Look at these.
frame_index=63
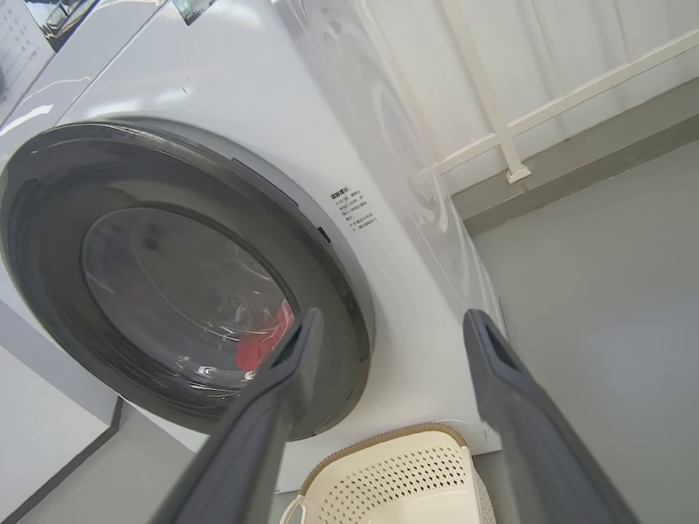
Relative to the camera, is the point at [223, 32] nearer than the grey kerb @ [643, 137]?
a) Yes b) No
a) Yes
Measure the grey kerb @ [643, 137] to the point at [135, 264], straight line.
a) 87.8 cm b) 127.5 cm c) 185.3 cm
b) 127.5 cm
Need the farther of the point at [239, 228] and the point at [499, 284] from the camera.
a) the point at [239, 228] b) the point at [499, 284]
b) the point at [499, 284]
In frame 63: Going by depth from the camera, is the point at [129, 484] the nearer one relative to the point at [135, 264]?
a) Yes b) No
b) No
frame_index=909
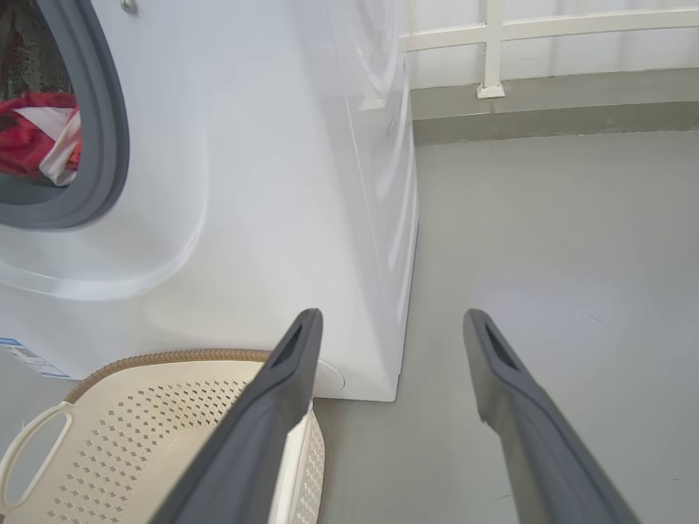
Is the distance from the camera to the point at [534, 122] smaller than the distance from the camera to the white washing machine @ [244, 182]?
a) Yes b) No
b) No
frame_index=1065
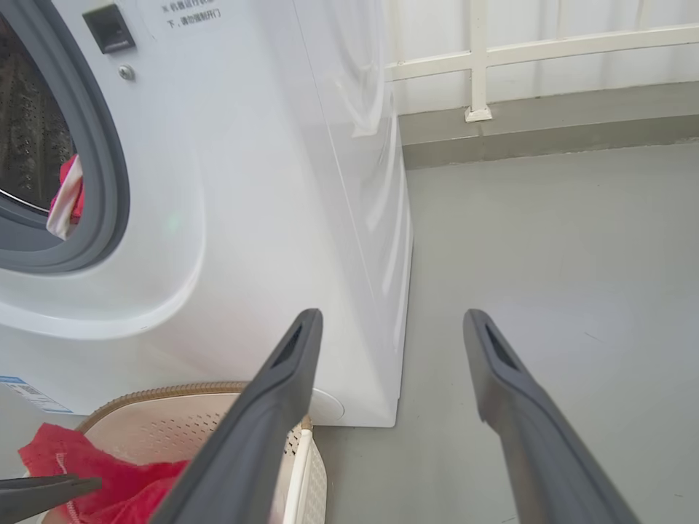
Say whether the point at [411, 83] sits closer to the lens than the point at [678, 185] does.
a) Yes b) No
b) No
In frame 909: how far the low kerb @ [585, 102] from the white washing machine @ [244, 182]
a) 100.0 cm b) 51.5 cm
a) 100.0 cm
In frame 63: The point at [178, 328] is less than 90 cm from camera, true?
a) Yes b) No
a) Yes
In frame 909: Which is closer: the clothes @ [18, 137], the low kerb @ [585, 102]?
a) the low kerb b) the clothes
b) the clothes
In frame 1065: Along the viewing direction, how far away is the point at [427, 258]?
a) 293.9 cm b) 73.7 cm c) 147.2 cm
b) 73.7 cm
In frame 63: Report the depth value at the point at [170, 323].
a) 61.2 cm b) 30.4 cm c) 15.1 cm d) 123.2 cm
a) 61.2 cm
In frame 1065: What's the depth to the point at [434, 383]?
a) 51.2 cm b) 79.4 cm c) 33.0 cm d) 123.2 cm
a) 51.2 cm
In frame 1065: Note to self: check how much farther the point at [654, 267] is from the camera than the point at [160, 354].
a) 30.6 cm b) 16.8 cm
b) 16.8 cm
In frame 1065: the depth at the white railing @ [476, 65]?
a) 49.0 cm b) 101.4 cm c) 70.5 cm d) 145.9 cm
b) 101.4 cm
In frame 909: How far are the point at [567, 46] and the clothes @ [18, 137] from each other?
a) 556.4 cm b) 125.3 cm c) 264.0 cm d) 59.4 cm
b) 125.3 cm
